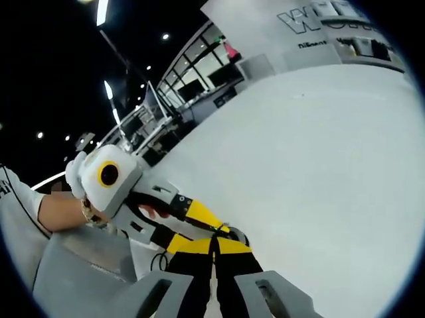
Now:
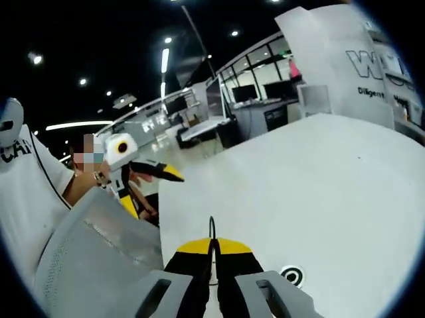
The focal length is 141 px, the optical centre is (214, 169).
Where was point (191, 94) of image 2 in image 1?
[145, 110]
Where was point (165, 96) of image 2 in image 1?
[121, 121]
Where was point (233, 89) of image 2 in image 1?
[179, 90]
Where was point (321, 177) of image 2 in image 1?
[262, 127]
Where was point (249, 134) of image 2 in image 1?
hidden
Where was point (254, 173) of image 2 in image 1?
[197, 153]
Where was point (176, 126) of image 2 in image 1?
[140, 146]
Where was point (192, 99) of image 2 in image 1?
[147, 115]
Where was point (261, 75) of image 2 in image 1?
[203, 68]
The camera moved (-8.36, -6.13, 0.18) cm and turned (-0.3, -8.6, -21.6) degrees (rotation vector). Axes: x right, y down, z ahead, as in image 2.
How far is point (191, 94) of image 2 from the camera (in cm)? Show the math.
Same point in image 1: (145, 110)
Lens distortion: too large to triangulate
Estimated depth ≈ 478.5 cm
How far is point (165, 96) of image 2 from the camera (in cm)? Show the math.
Same point in image 1: (121, 121)
Lens distortion: too large to triangulate
Estimated depth ≈ 486.8 cm
